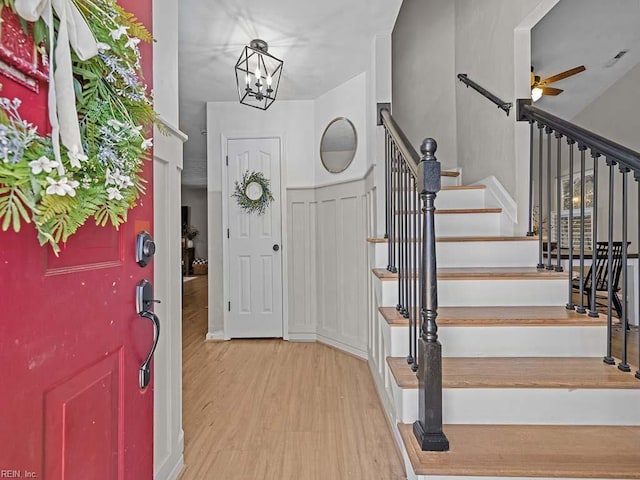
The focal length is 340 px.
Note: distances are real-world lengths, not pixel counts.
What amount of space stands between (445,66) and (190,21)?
259cm

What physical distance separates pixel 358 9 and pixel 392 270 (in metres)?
1.70

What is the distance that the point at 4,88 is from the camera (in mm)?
604

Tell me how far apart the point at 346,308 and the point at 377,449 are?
1542 millimetres

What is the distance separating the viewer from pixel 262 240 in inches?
141

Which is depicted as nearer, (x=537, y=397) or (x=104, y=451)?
(x=104, y=451)

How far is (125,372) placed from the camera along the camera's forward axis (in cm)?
99

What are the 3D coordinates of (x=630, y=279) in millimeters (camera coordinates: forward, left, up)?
(3891, -3600, -458)

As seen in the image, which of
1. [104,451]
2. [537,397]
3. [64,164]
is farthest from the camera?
[537,397]

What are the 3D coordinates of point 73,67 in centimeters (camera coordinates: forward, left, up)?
(72, 53, 37)

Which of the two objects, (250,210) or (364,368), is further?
(250,210)

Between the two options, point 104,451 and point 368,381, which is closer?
point 104,451

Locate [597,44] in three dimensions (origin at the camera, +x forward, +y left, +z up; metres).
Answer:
(3.93, -3.25, 2.29)

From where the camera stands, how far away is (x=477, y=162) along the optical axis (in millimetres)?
2996

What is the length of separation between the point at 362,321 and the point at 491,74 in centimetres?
230

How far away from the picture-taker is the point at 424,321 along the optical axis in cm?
126

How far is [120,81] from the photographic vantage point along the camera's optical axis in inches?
33.0

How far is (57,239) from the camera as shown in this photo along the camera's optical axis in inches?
26.8

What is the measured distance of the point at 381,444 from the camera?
173 centimetres

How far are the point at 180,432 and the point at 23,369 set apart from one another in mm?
1139

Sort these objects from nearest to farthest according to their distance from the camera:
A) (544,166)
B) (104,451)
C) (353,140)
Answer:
(104,451)
(353,140)
(544,166)

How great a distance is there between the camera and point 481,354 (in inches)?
62.1

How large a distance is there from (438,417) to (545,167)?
559 cm
